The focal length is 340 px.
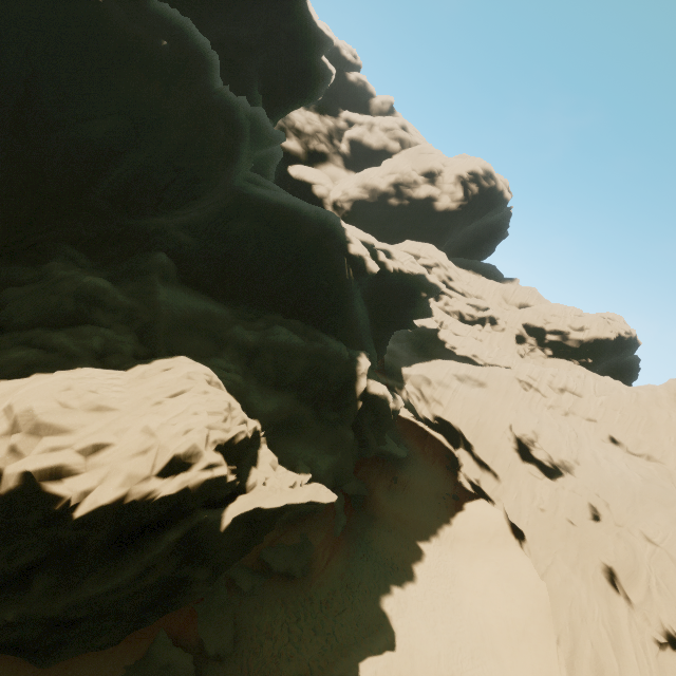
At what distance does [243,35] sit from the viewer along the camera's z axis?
36875 millimetres

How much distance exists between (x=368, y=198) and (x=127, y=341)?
74.5 meters

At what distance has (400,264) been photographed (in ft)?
121

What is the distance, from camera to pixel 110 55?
624 inches

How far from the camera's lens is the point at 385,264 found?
35031 mm

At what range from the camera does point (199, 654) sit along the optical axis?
14922 millimetres

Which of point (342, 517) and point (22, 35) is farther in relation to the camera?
point (342, 517)

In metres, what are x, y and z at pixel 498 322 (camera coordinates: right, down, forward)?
(27.21, -2.60, 57.47)

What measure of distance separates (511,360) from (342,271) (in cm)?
3412

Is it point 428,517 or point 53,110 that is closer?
point 53,110

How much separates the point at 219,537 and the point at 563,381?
4603cm

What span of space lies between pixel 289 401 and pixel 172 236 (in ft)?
44.8

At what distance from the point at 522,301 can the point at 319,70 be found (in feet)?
176

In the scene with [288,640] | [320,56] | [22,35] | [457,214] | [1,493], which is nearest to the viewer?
[1,493]

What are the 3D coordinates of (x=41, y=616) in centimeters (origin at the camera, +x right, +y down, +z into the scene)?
(-840, 789, 959)

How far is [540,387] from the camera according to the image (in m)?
43.6

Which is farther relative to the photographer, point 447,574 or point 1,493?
point 447,574

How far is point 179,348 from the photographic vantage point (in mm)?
17281

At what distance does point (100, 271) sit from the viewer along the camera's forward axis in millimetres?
20031

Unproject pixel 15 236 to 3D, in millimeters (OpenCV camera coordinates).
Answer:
(-18184, -5744, 19047)

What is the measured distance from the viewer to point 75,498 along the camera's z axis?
8938 mm

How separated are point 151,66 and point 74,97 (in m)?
3.99

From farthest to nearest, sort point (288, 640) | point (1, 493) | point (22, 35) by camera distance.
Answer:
point (288, 640) → point (22, 35) → point (1, 493)
